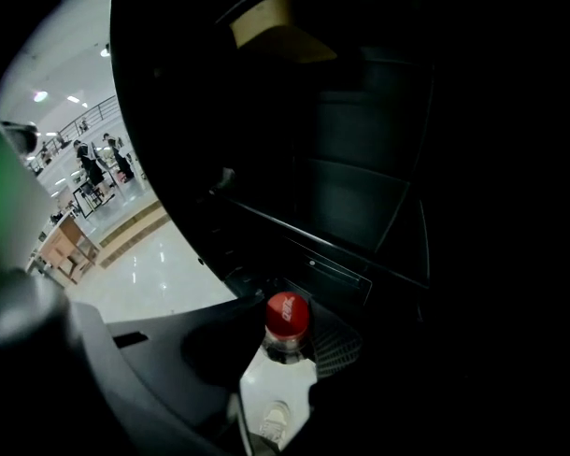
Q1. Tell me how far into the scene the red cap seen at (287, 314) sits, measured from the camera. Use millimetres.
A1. 94

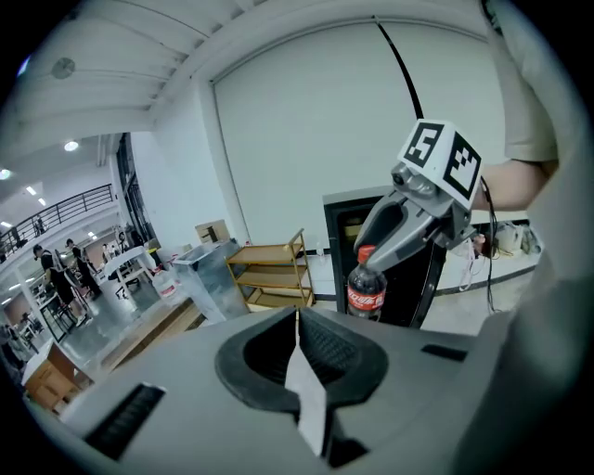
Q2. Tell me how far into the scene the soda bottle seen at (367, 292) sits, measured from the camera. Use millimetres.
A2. 177

